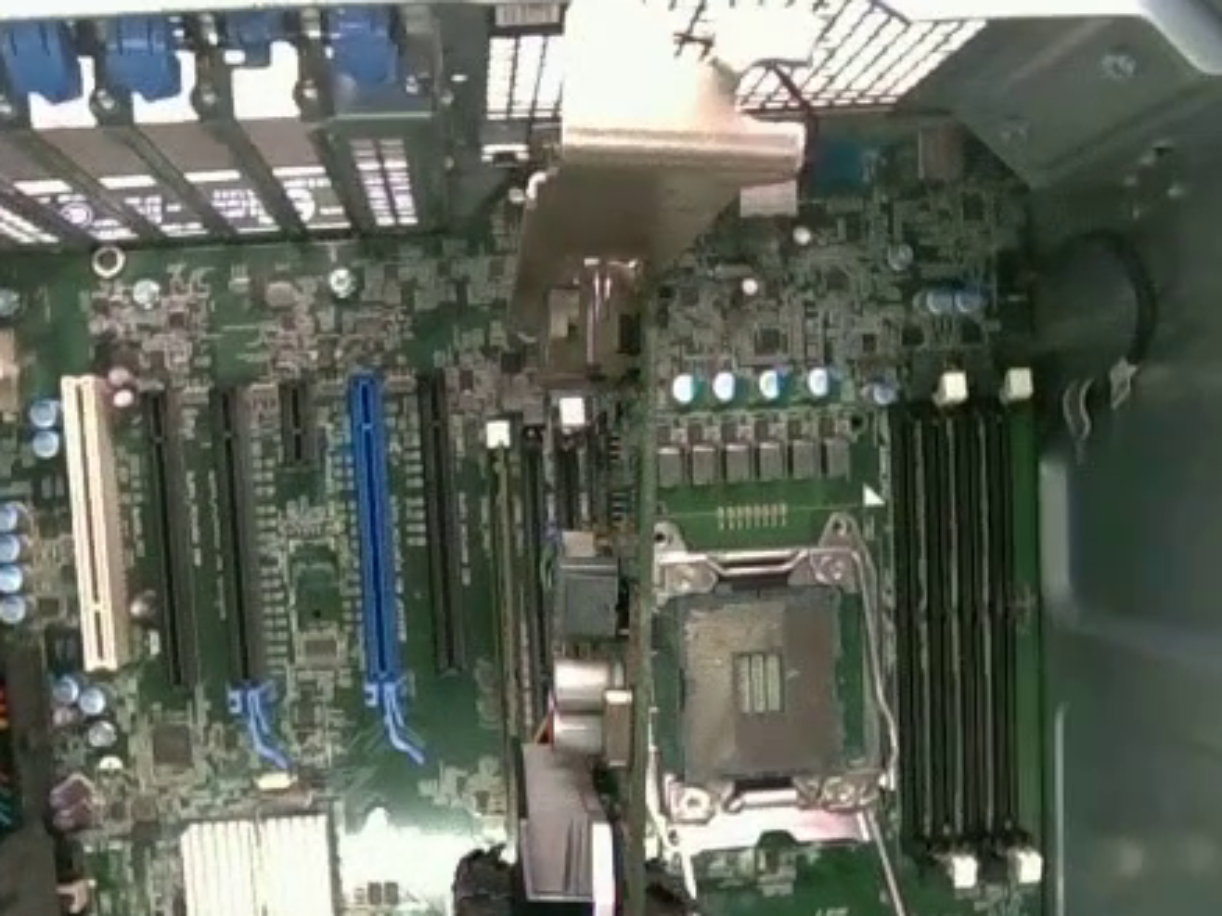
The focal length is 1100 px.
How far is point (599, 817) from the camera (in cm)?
14.2
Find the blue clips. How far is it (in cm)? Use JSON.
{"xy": [45, 65], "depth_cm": 20.5}
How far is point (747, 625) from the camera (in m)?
0.34
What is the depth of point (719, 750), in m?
0.34
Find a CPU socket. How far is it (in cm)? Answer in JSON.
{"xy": [758, 672], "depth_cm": 34.1}
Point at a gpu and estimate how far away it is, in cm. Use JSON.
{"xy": [572, 853], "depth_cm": 13.7}
